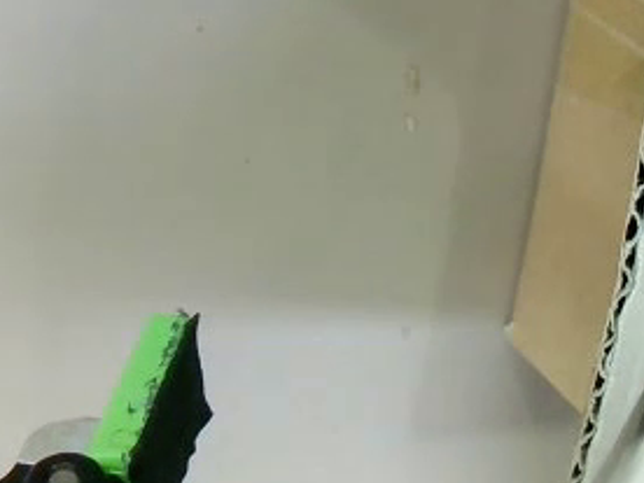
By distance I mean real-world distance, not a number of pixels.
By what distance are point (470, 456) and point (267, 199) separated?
0.14 metres

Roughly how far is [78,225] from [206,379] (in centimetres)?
7.1

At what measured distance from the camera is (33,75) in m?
0.25

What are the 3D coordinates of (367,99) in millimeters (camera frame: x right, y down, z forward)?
(15, -47, 276)

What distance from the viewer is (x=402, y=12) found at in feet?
0.88

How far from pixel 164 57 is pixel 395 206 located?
93mm

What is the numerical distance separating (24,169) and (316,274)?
104mm

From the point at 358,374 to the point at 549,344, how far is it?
0.07 m

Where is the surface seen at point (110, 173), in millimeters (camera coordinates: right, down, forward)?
(-68, -21, 266)

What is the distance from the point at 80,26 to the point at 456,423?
0.660 feet

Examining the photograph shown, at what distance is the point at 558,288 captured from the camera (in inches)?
11.21

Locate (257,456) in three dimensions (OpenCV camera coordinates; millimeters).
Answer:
(-24, 80, 310)

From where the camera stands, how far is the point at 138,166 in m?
0.27

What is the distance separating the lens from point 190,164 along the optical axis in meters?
0.27

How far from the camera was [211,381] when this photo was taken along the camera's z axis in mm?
296

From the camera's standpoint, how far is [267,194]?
0.914 ft

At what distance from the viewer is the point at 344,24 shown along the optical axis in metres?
0.27

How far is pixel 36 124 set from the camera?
0.26m
